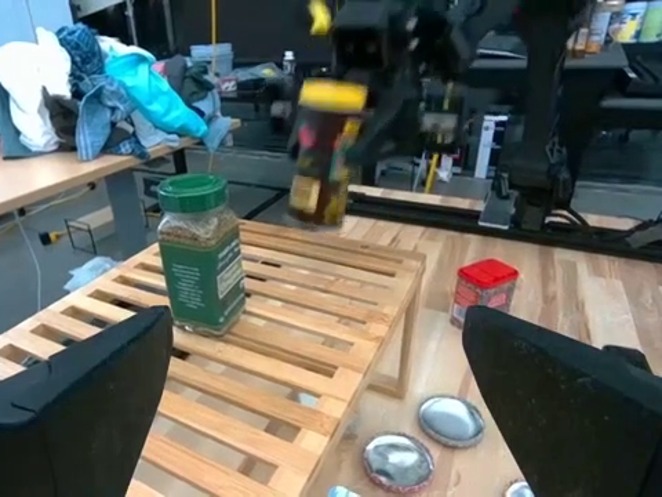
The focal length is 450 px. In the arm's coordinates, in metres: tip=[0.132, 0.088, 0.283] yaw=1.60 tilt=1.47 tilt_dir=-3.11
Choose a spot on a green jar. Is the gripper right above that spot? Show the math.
Green jar: at (197, 229)
Going straight down, the gripper lands: below the picture
Gap right in the picture ≈ -0.062 m
Gap up in the picture ≈ 0.170 m
Picture right, in the arm's axes = (cos(yaw), sin(yaw)) = (cos(1.60), sin(1.60)) = (-0.029, 1.000)
Picture up, in the arm's axes = (-sin(yaw), cos(yaw)) = (-1.000, -0.029)
Move = gap right × picture right + gap up × picture up = -0.062 × (-0.029, 1.000) + 0.170 × (-1.000, -0.029) = (-0.168, -0.067) m
Target = tip + move = (0.132, 0.088) + (-0.168, -0.067) = (-0.036, 0.021) m
Distance to move = √((-0.168)² + (-0.067)²) = 0.181 m
Lined up (within 0.02 m)? 0.181 ≥ 0.02, so no
